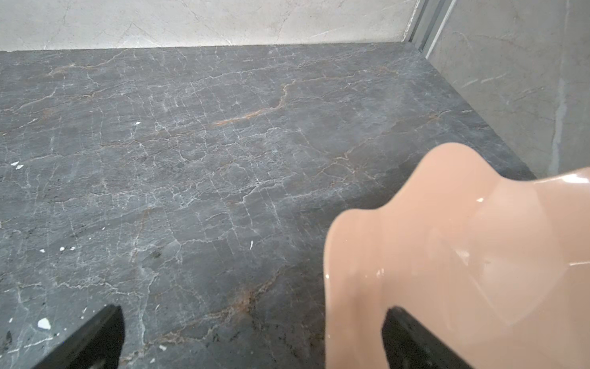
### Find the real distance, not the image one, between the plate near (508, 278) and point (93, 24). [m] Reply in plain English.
About 0.521 metres apart.

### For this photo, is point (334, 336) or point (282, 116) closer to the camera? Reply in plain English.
Should be point (334, 336).

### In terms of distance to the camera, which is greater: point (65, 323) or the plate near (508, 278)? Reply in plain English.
The plate near (508, 278) lies farther out.

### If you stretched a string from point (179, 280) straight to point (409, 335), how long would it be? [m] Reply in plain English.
Around 0.144 metres.

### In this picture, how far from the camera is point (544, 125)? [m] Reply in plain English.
Roughly 0.329 metres.

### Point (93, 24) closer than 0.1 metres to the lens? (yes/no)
No

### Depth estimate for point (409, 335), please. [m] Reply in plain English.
Its depth is about 0.084 metres.

